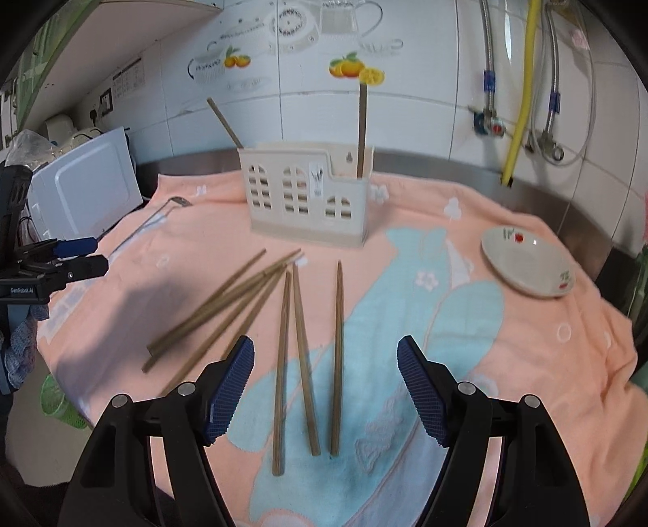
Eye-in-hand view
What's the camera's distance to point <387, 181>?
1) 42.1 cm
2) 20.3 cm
1) 42.1 cm

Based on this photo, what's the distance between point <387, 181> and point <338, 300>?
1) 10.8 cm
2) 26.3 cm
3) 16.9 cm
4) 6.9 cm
2) 26.3 cm

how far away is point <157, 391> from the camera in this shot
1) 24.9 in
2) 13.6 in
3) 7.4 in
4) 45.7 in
3) 7.4 in

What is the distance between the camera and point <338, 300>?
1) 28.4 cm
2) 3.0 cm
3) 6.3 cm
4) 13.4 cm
1) 28.4 cm

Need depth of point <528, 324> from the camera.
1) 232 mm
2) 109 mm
1) 232 mm

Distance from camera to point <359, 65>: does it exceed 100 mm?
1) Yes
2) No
1) Yes

